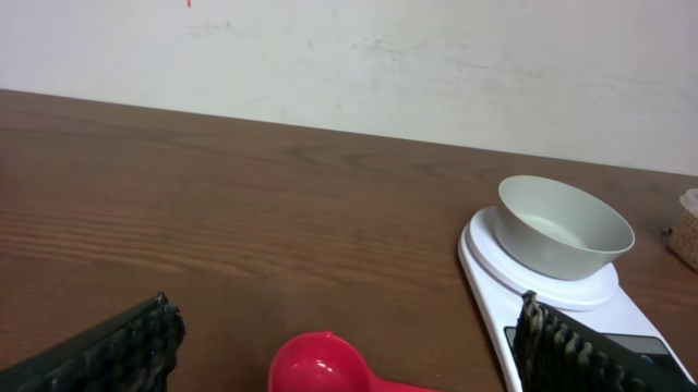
How far to the side of the end effector does the bowl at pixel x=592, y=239 lie, in cm? Digits only. Positive means right. Answer: +23.6
How far into the scene is the bowl, counting from the camera, in cm? Digits only. Answer: 34.4
Estimate how far the scale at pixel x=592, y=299 sits to the left or right of the gripper tips. (in cm) Digits only. Count right as positive. Answer: +20.8
How far from the camera would you say the scale is, in cm? Digits only. Answer: 30.3
